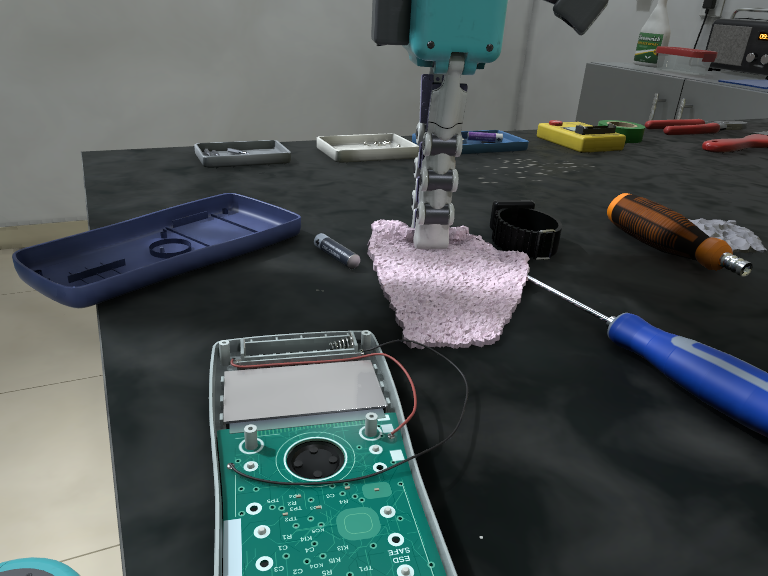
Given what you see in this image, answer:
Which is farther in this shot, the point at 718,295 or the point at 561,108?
the point at 561,108

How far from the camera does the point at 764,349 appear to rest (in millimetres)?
325

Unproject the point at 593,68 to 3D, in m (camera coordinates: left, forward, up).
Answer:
(-0.688, 1.947, 0.721)

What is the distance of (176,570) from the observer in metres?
0.18

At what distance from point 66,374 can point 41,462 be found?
1.133 feet

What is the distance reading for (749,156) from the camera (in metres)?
0.77

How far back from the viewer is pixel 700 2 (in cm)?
203.2

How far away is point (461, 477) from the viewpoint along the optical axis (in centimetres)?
22.6

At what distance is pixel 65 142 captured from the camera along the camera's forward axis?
223.8 centimetres

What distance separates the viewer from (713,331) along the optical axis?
0.34m

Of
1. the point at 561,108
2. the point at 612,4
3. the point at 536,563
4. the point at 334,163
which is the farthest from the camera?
the point at 561,108

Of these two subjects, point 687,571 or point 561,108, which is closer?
point 687,571

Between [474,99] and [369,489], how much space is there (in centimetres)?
288.6

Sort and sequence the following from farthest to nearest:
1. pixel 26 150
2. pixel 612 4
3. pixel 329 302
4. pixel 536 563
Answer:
pixel 612 4 > pixel 26 150 > pixel 329 302 > pixel 536 563

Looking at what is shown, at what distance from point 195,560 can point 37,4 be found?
7.877 ft

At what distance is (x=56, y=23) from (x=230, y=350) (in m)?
2.29

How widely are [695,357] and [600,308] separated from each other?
0.09 metres

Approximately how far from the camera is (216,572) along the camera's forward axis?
0.561ft

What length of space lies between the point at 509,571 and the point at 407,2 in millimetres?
303

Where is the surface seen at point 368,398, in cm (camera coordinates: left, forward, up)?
(0.7, 25.4, -4.7)

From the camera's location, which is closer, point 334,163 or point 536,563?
point 536,563

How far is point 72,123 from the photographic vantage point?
2220mm

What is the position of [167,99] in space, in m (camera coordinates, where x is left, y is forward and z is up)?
(0.848, 2.320, 0.738)
